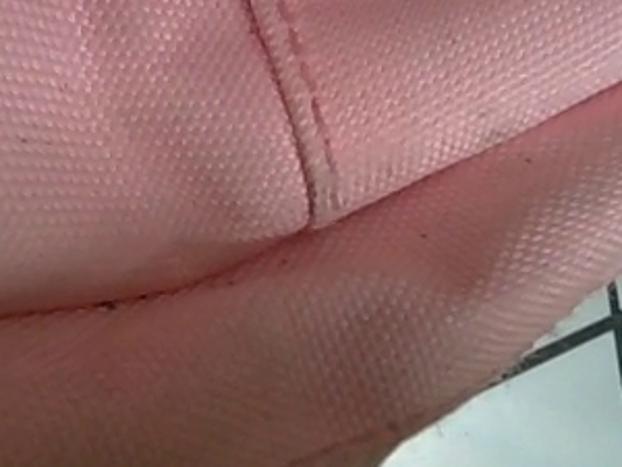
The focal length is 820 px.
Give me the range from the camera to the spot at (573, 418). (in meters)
It's roughly 0.209 m from the lens.
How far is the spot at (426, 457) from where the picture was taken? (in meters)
Looks like 0.181 m.
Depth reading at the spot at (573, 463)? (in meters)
0.208 m, roughly.
